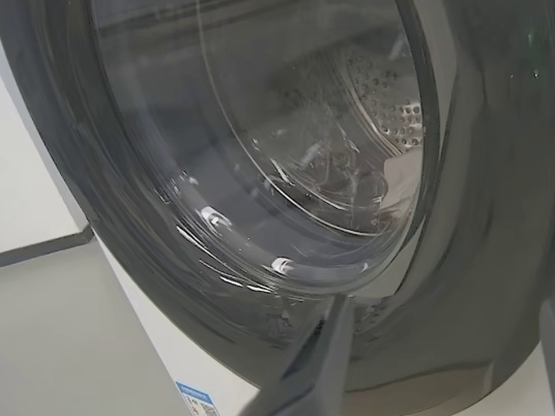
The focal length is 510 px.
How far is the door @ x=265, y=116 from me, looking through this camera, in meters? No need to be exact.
~0.47 m.
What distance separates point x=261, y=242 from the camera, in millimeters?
~421 mm.
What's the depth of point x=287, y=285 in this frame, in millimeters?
~383 mm.
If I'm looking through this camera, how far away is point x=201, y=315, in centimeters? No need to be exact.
~43 cm.
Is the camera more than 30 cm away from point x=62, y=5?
Yes.
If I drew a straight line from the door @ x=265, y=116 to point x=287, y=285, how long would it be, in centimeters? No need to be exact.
~16 cm.
